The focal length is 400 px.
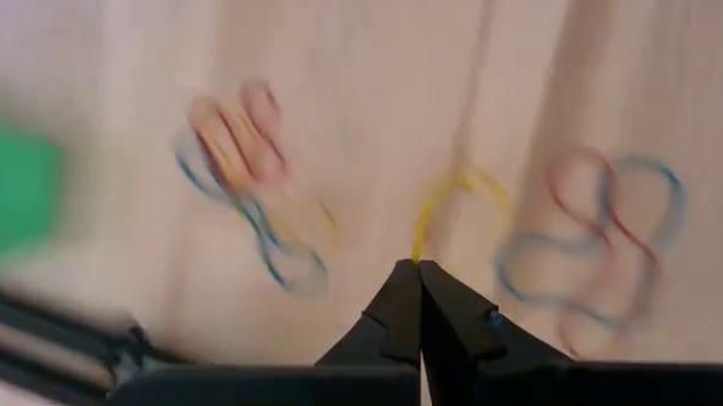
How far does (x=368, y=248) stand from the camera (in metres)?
0.284

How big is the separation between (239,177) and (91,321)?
8.06 inches

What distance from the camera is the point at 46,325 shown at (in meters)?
0.356

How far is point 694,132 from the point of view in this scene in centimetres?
22.3

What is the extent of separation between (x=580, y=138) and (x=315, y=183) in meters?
0.177

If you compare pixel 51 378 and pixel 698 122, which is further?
pixel 51 378

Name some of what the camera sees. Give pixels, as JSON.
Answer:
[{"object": "yellow rubber band", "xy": [423, 219]}]

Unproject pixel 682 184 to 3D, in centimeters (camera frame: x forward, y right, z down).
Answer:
(22.7, 18.9, -1.1)

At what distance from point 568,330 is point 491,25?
201mm

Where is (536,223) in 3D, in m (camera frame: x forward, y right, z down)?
(0.251, 0.112, 0.013)

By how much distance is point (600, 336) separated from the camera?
0.807 ft

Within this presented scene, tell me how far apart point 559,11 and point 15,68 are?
0.438 m

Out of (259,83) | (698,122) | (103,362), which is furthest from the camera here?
(103,362)

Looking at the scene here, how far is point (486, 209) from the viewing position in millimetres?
259

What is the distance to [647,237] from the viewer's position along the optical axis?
9.21 inches

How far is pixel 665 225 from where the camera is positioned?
23.1 centimetres

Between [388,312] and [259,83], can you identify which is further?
[259,83]

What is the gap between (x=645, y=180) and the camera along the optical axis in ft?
0.761
